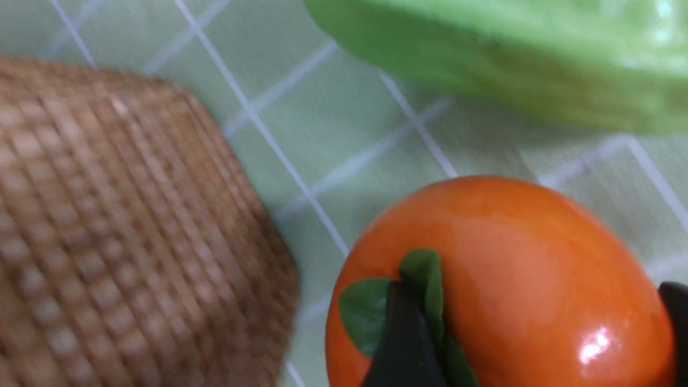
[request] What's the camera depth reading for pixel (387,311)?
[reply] It's about 0.101 metres away.
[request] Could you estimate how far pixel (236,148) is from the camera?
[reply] Close to 0.179 metres.
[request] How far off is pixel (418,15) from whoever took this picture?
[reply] It's 0.113 metres away.
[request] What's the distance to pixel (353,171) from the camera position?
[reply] Around 0.165 metres.
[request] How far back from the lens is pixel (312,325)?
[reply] About 0.176 metres from the camera.
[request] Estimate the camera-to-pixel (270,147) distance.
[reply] It's roughly 0.174 metres from the lens.
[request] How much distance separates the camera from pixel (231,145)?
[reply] Looks like 0.179 metres.
